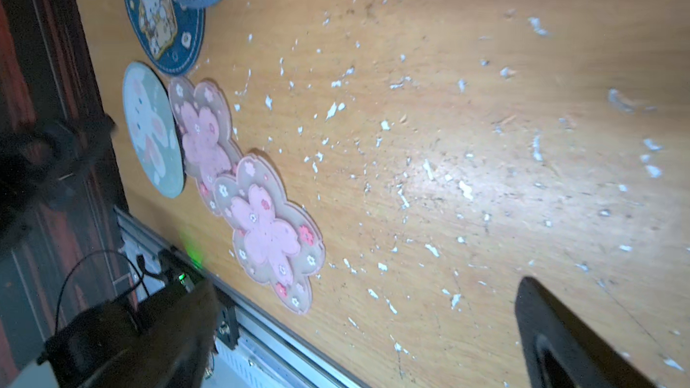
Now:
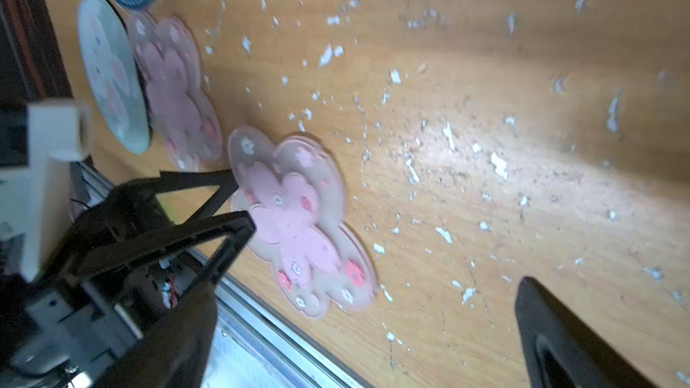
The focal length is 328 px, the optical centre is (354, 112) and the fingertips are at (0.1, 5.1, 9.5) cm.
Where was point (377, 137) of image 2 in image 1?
[375, 172]
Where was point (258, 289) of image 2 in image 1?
[282, 316]
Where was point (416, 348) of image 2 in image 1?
[420, 355]
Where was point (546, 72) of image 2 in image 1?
[488, 119]
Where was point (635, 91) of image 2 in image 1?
[547, 131]
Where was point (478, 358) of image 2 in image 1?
[469, 357]
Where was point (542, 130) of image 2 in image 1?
[492, 161]
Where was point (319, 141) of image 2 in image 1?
[329, 178]
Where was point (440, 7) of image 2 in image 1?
[412, 74]
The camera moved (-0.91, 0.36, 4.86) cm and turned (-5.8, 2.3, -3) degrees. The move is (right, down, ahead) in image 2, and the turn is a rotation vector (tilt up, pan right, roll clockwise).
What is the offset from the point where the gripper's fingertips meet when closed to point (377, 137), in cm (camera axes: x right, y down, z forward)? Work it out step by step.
Match in image 1: (375, 172)
Lens distortion: small
Without the rotation = (375, 172) rotated by (5.8, -2.3, 3) degrees = (359, 139)
Shift in x = 359 − 377 = -18 px
Pixels from centre = 359 − 354 = 5 px
Depth = (focal length × move right − pixels from centre × move ahead) / shift = (328 × (-0.91) − 5 × 4.86) / (-18) = (-298.48 − 24.3) / (-18) = -322.78 / (-18) = 17.9 cm
Right of the camera = (x − centre x) × depth / focal length = (377 − 354) × 17.9 / 328 = 1.3 cm
Down from the camera = (y − centre y) × depth / focal length = (137 − 112) × 17.9 / 328 = 1.4 cm
From the fingertips = (right, down, depth) − fingertips = (1.3, 1.4, 17.9) − (0.1, 5.1, 9.5) = (1.2, -3.7, 8.4) cm
Between the fingers? no
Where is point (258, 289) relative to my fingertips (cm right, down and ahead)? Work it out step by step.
Match in image 1: (282, 316)
Lens distortion: small, but non-square pixels can throw off triangulation
Depth ≈ 30.9 cm
Right of the camera ≈ -9.1 cm
Down from the camera ≈ 15.6 cm
From the fingertips = (right, down, depth) − fingertips = (-9.1, 15.6, 30.9) − (0.1, 5.1, 9.5) = (-9.2, 10.5, 21.4) cm
Between the fingers? no
